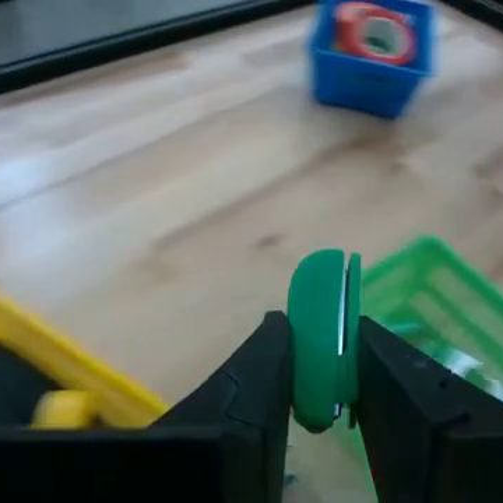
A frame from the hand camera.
Distance from the jaw tips to the blue basket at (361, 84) along the approach axis in centimeters? A rough figure will do. Spell it out.
Thirty-eight centimetres.
Say the move that gets the fingers lined up with the blue basket. (in centimeters) A rough figure will do. Spell it out.
Right by seven centimetres / up by six centimetres.
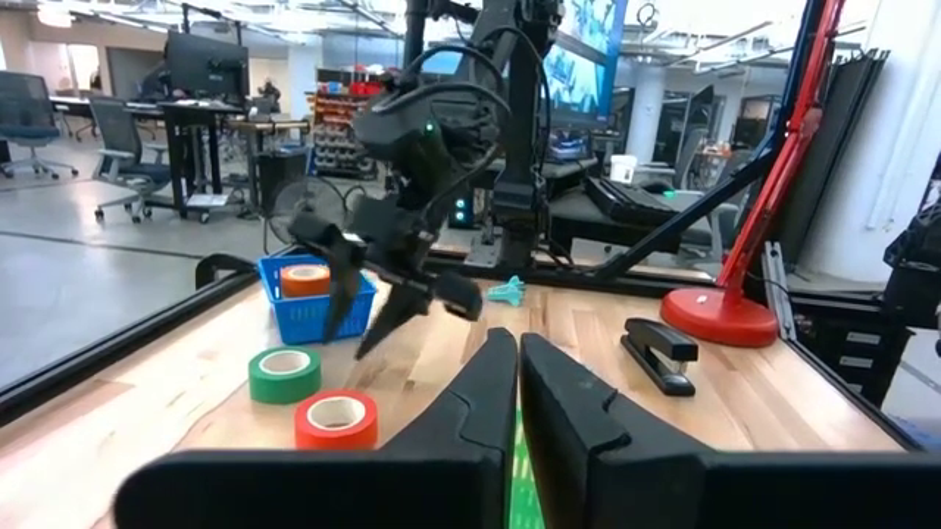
Distance from the jaw tips to the blue basket at (302, 310) along the approach axis in centimeters? A rough figure will do. Spell it out.
Thirty-four centimetres.
Say the move that gets the fingers lined up with the orange tape roll at (334, 418). (in centimeters) A rough figure will do. Spell it out.
Left by twelve centimetres / down by eighteen centimetres.
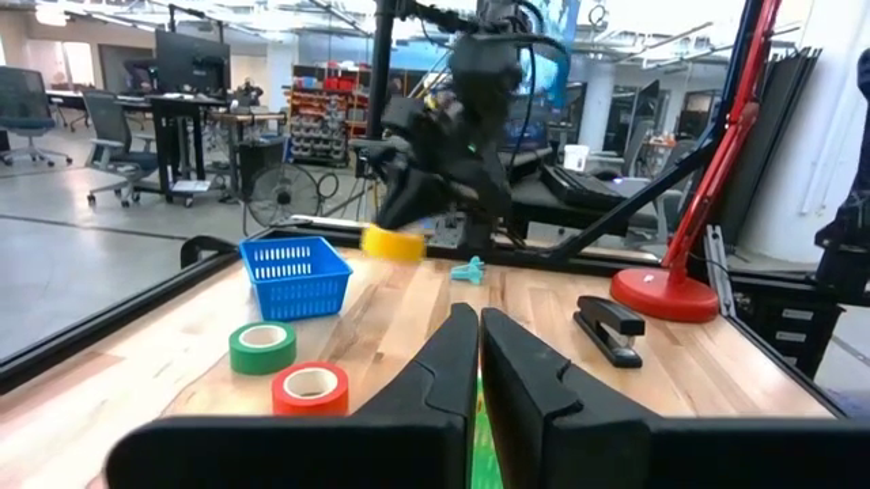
Distance from the jaw tips to the green tape roll at (261, 340) along the approach axis in centimeters? A rough figure will do. Spell it out.
Twenty-eight centimetres.
Say the move that gets the fingers lined up with the green tape roll at (261, 340). (in centimeters) A rough figure will do. Spell it out.
Left by nineteen centimetres / down by eighteen centimetres.
